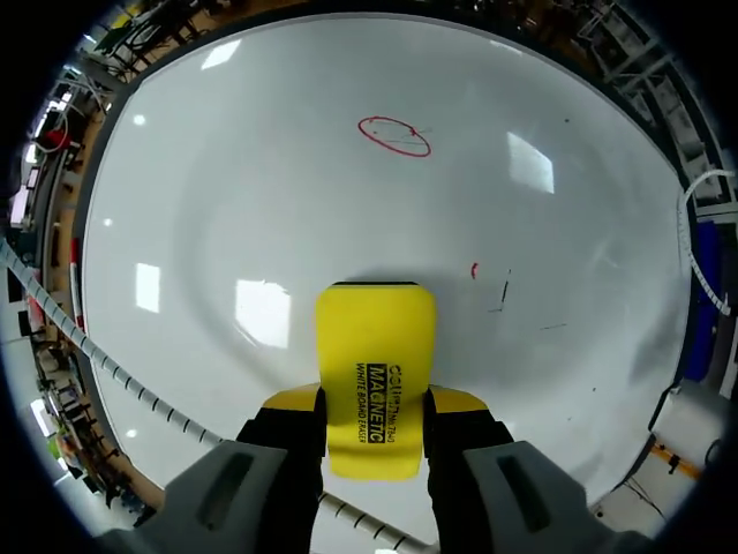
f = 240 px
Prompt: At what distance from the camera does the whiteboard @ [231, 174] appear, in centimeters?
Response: 12.4 cm

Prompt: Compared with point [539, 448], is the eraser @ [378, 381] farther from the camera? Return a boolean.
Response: False

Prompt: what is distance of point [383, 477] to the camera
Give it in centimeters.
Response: 9.1 cm

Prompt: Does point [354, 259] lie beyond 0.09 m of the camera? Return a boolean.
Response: True

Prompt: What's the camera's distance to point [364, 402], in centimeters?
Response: 9.0 cm

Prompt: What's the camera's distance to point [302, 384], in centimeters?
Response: 12.9 cm

